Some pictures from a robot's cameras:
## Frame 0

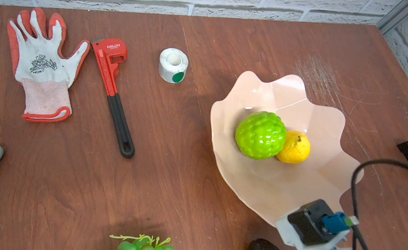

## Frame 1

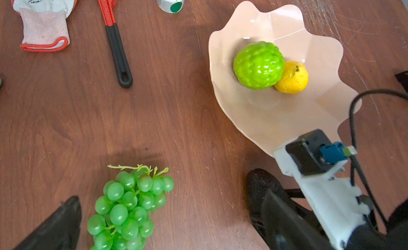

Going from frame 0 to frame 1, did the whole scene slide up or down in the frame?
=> up
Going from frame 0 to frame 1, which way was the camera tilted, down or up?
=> down
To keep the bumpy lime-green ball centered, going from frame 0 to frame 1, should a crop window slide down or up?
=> up
